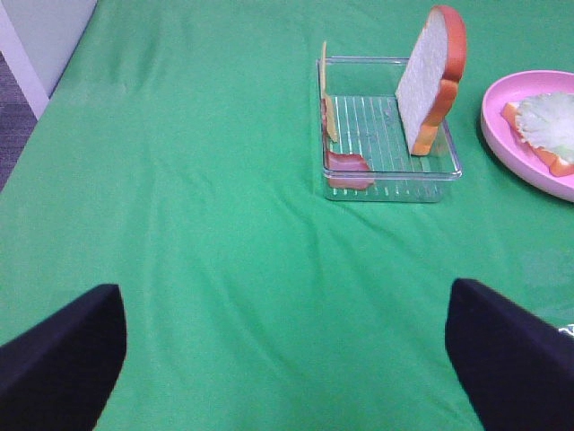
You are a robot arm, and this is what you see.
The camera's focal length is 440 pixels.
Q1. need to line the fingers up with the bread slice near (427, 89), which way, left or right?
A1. Right

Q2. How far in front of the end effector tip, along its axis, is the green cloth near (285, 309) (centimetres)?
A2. Approximately 22.2 centimetres

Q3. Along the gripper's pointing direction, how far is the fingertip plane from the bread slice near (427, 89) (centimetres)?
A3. Approximately 36.8 centimetres

